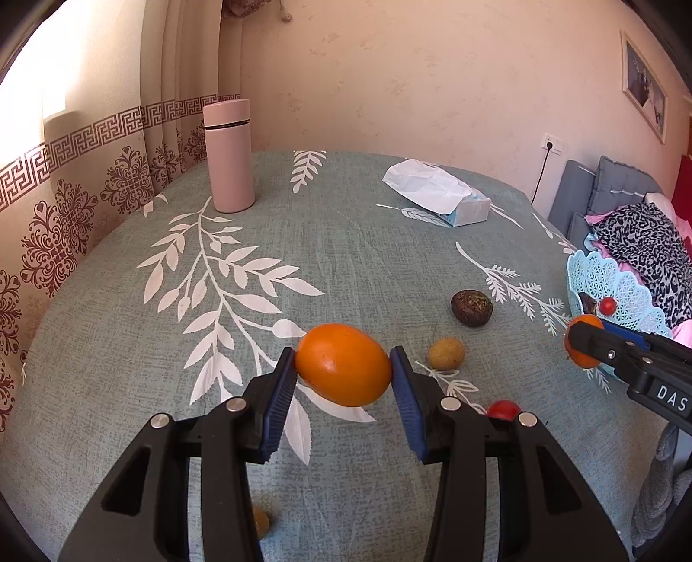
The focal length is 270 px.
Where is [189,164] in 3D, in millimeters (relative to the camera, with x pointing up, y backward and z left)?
(332, -591, 423)

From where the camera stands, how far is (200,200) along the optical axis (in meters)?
0.372

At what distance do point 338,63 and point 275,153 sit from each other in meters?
0.648

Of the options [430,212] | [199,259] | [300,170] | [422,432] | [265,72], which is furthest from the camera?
[265,72]

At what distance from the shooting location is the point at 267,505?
0.349ft

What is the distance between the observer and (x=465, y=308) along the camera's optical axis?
21.9cm

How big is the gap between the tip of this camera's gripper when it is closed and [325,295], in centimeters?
11.3

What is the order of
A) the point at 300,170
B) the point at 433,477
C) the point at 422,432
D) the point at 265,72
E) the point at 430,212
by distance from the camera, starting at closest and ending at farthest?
the point at 422,432
the point at 433,477
the point at 430,212
the point at 300,170
the point at 265,72

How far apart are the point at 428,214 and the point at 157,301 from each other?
372 millimetres

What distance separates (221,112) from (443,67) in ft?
3.343

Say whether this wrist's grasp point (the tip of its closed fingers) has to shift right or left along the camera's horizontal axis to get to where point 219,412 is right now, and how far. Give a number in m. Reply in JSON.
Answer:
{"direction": "left", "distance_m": 0.037}

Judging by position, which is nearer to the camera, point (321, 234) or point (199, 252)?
point (199, 252)

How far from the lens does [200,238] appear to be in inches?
11.27

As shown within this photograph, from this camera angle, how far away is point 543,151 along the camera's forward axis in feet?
3.211

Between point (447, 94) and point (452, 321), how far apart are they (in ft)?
3.585

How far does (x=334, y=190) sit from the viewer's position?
16.18 inches

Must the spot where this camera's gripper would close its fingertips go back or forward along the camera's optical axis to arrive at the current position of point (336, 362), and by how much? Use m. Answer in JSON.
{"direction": "back", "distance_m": 0.029}

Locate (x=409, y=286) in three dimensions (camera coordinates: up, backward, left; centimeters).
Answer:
(-0.1, -25.8, -6.6)

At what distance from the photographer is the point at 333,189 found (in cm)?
41.3

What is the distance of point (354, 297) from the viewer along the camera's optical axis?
241mm

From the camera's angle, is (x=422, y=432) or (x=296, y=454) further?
(x=296, y=454)

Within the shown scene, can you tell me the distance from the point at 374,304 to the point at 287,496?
17.0cm

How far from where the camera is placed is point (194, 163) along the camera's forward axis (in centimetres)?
61.8

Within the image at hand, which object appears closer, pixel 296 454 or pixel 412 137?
pixel 296 454

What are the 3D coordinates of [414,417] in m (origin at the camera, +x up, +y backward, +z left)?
(-0.042, -0.074, -0.023)

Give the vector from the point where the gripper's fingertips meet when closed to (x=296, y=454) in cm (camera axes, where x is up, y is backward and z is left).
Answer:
(-6.6, -0.4, 2.8)

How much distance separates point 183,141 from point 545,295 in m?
0.865
